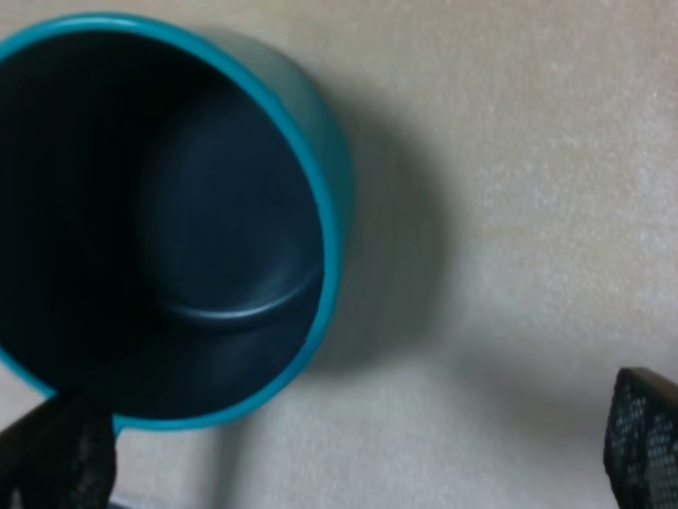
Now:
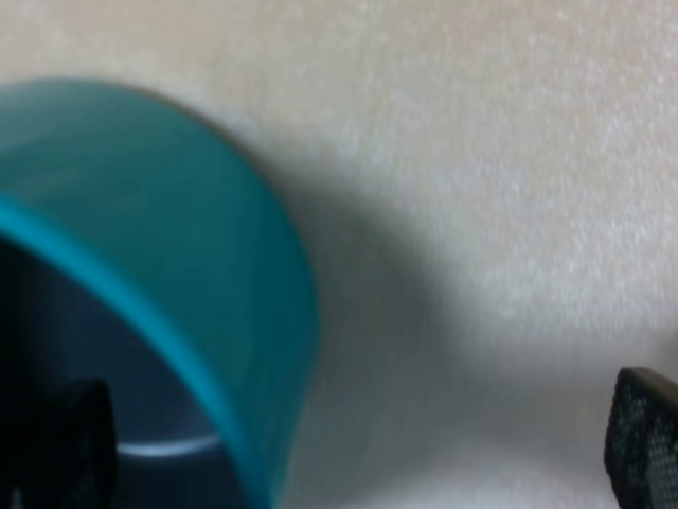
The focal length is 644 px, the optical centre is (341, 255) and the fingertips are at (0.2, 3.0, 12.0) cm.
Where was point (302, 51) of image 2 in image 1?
[355, 14]
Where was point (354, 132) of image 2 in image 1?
[385, 70]
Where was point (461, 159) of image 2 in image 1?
[456, 90]
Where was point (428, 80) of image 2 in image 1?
[437, 34]
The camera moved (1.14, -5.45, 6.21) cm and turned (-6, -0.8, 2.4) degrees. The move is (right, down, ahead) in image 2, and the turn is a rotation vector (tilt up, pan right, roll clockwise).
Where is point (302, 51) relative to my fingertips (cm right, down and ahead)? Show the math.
Same point in image 1: (355, 14)
Lens distortion: small
With the camera's turn undone = (355, 14) rotated by (6, 0.8, -2.4) degrees = (353, -67)
Shift in y = -67 − 51 = -118 px
Pixels from centre = -67 − 255 = -322 px
Depth = (focal length × move down − pixels from centre × move ahead) ÷ shift = (644 × (-5.45) − (-322) × 6.21) ÷ (-118) = (-3509.8 − (-1999.62)) ÷ (-118) = -1510.18 ÷ (-118) = 12.8 cm
Right of the camera = (x − centre x) × depth ÷ focal length = (302 − 341) × 12.8 ÷ 644 = -0.8 cm
Down from the camera = (y − centre y) × depth ÷ focal length = (51 − 255) × 12.8 ÷ 644 = -4.1 cm
From the fingertips = (right, down, depth) − fingertips = (-0.8, -4.1, 12.8) − (0.2, 3.0, 12.0) = (-1.0, -7.1, 0.8) cm
Between the fingers? no
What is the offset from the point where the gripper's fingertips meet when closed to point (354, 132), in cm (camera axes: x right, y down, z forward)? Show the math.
Same point in image 1: (385, 70)
Lens distortion: small
With the camera's turn undone = (385, 70) rotated by (6, 0.8, -2.4) degrees = (386, -8)
Shift in y = -8 − 132 = -140 px
Pixels from centre = -8 − 255 = -263 px
Depth = (focal length × move down − pixels from centre × move ahead) ÷ shift = (644 × (-5.45) − (-263) × 6.21) ÷ (-140) = (-3509.8 − (-1633.23)) ÷ (-140) = -1876.57 ÷ (-140) = 13.4 cm
Right of the camera = (x − centre x) × depth ÷ focal length = (354 − 341) × 13.4 ÷ 644 = 0.3 cm
Down from the camera = (y − centre y) × depth ÷ focal length = (132 − 255) × 13.4 ÷ 644 = -2.6 cm
From the fingertips = (right, down, depth) − fingertips = (0.3, -2.6, 13.4) − (0.2, 3.0, 12.0) = (0.1, -5.6, 1.4) cm
Between the fingers? no
